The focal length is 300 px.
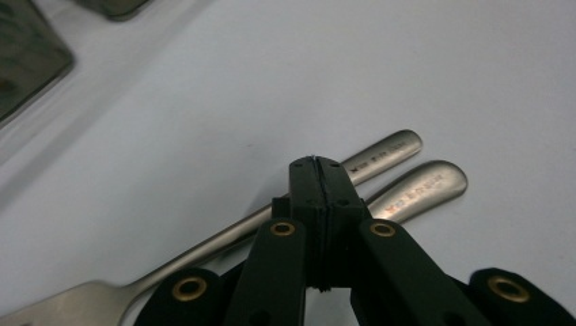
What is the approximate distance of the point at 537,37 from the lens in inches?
6.64

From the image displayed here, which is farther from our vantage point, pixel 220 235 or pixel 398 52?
pixel 398 52

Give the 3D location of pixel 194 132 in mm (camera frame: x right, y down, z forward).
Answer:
(-42, -14, 132)

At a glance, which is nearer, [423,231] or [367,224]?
[367,224]

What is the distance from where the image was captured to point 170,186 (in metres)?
0.12

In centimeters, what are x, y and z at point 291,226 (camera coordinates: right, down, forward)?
(0.1, 1.5, 7.0)

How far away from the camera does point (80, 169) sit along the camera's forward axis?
0.12 metres

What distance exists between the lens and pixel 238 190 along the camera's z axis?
0.12 metres

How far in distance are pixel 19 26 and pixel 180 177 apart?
88 mm

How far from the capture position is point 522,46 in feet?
0.54

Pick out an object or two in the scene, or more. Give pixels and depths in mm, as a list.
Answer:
- fork [386, 150]: 130 mm

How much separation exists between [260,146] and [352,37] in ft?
0.28

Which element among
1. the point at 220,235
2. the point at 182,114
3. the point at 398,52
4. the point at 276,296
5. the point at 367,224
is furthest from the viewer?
the point at 398,52

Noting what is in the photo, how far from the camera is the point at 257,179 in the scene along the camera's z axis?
0.12 m

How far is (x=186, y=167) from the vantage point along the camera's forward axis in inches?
4.88

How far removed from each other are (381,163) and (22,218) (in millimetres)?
144

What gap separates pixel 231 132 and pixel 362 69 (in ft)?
0.25

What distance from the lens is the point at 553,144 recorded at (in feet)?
0.45
